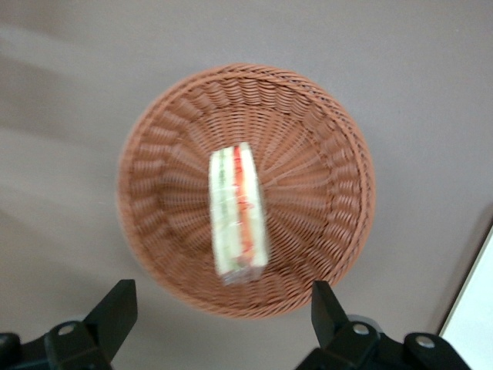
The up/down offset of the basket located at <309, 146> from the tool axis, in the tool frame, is 0.069 meters up.
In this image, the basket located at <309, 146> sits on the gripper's right.
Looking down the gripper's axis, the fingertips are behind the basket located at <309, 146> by 0.225 meters.
